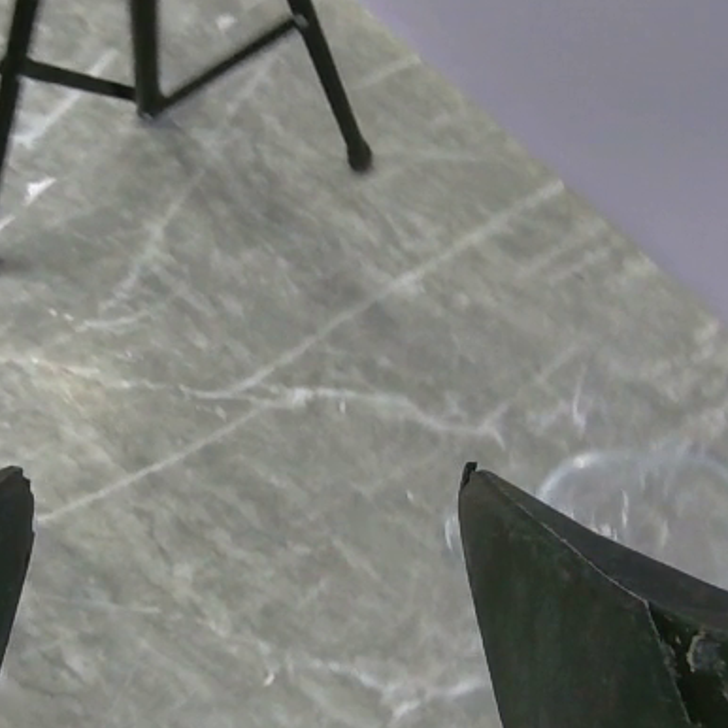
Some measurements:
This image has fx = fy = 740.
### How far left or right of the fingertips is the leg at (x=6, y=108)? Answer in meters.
0.137m left

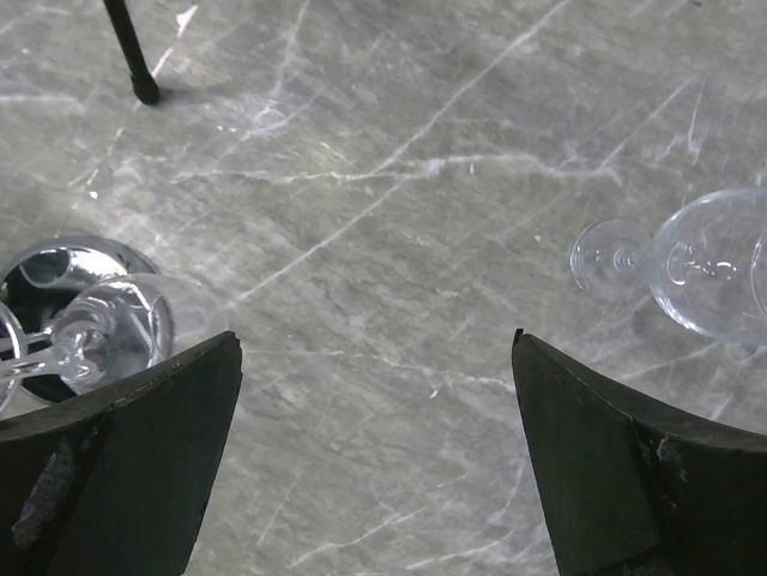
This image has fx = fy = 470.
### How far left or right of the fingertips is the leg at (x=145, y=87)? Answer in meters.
0.188m left

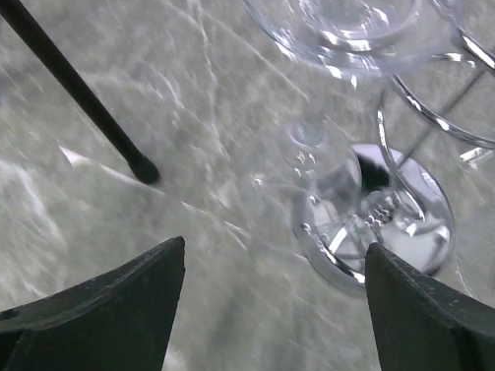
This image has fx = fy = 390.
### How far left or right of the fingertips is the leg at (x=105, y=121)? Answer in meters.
0.127m left

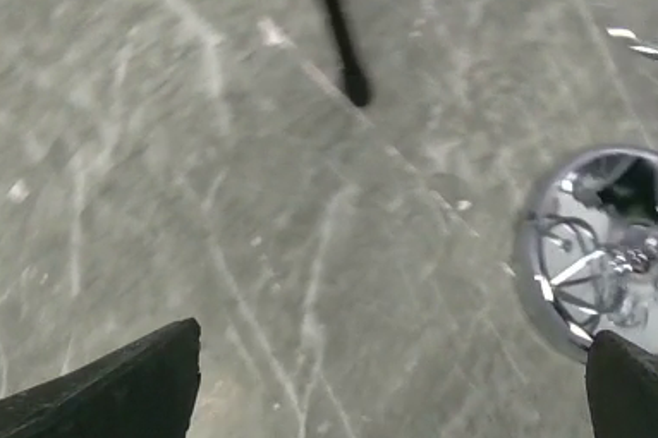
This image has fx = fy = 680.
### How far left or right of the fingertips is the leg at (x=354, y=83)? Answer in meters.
0.036m left

